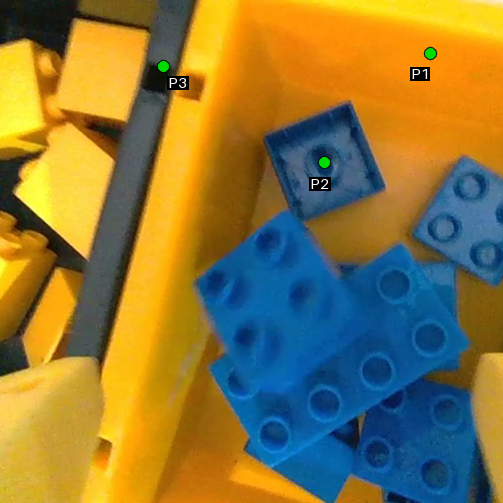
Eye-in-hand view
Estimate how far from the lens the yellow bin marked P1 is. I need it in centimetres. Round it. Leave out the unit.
13

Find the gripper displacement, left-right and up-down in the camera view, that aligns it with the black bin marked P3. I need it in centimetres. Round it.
left by 3, then up by 4

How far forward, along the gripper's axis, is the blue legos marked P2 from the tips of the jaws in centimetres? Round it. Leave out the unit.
9

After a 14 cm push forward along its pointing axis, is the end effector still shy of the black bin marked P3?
no

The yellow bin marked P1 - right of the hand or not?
yes

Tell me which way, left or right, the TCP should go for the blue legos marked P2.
right

